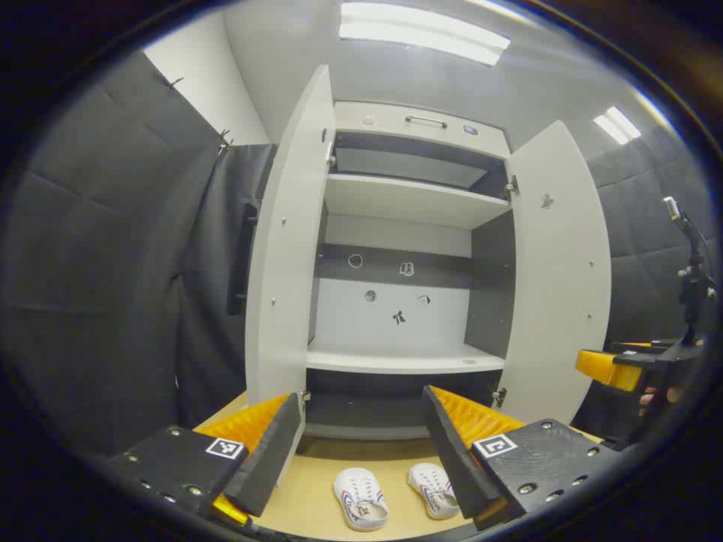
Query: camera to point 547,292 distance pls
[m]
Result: 0.392
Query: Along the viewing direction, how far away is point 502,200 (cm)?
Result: 55.4
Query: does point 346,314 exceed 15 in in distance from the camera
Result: yes
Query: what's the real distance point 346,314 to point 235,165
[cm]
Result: 103.7
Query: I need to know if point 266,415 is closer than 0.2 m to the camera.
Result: yes
